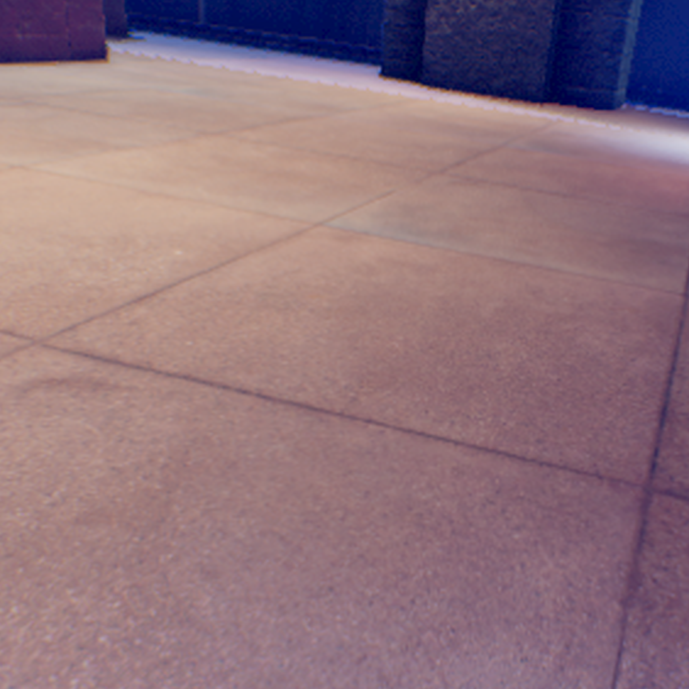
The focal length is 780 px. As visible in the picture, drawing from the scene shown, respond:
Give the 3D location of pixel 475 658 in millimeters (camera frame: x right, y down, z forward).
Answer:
(196, 467, 1118)

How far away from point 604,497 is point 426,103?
7.18m

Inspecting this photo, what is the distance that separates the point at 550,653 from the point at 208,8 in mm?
24470

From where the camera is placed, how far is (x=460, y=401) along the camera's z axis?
74.8 inches

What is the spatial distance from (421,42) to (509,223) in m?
7.00

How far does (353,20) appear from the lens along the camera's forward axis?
920 inches

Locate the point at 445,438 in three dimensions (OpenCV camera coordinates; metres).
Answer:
(0.23, 0.21, 1.73)

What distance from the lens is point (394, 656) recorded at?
113 centimetres

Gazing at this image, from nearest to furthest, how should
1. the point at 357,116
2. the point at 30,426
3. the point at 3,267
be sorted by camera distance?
1. the point at 30,426
2. the point at 3,267
3. the point at 357,116

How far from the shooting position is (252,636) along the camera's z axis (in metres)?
1.17

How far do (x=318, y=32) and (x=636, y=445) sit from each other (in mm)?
24591

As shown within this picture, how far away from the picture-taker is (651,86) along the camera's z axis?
18.7 metres

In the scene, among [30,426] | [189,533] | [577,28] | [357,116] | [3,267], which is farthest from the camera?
[577,28]

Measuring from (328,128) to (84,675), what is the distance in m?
5.24

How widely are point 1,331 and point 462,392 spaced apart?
118 centimetres

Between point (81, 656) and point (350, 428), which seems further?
point (350, 428)

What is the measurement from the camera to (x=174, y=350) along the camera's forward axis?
2121 mm

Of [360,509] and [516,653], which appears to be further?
[360,509]

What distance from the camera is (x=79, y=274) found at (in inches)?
103

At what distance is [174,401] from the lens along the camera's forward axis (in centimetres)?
186

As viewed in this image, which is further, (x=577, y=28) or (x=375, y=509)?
(x=577, y=28)

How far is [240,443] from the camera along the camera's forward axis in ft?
5.55

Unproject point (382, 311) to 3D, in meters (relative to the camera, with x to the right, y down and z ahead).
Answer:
(0.13, -0.10, 2.46)
